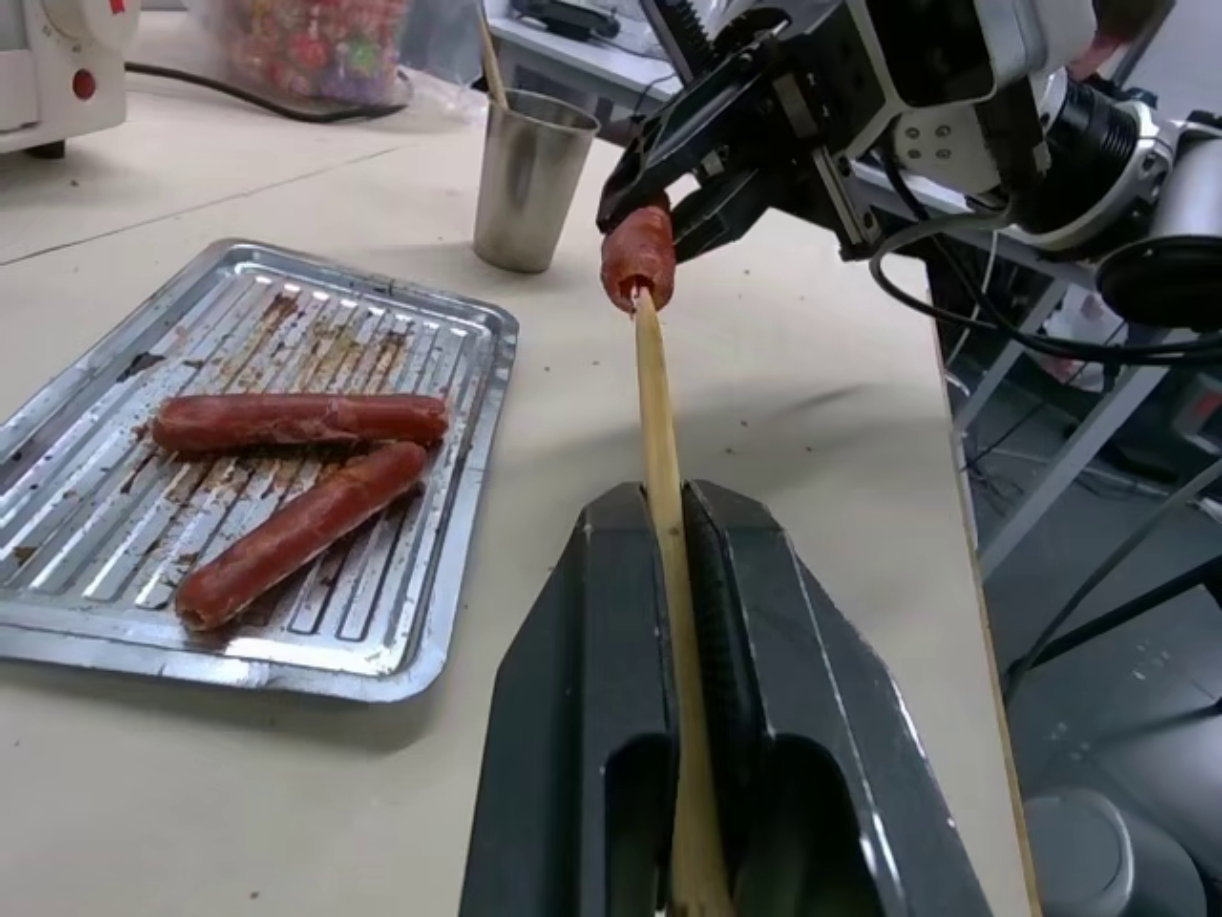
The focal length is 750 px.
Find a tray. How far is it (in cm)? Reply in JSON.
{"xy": [107, 520], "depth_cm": 21.3}
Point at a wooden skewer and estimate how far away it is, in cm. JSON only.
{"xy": [697, 868], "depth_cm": 6.5}
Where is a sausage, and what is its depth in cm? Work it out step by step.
Pixel: (363, 488)
Edge pixels: (181, 618), (420, 445)
Apparent size = √((420 − 181)² + (618 − 445)²) = 295 px
Physical size ≈ 8.6 cm
Depth = focal length × physical size / apparent size = 750 × 8.6 / 295 = 21.9 cm
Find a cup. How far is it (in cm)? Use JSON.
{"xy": [537, 142], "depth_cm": 39.5}
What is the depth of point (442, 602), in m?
0.214
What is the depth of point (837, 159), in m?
0.226
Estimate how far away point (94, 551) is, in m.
0.204
